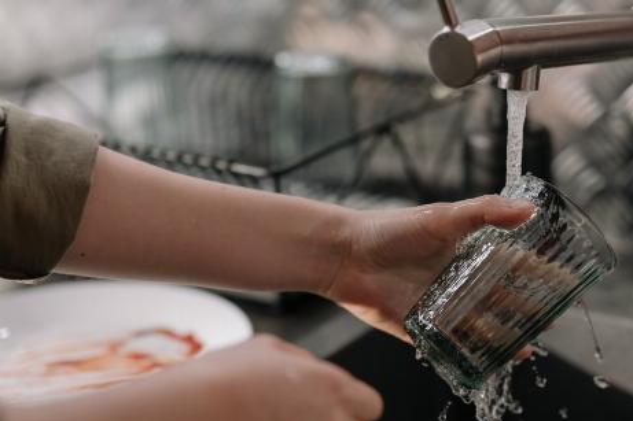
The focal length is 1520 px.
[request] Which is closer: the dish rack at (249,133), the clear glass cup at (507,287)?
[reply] The nearer one is the clear glass cup.
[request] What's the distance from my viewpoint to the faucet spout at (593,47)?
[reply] Maybe 0.762 m.
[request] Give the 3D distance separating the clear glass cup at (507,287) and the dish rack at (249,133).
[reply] About 0.518 m apart.
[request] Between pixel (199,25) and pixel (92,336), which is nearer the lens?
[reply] Should be pixel (92,336).
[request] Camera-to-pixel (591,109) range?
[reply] It's about 0.996 m away.
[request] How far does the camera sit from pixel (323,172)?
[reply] Looks like 1.067 m.
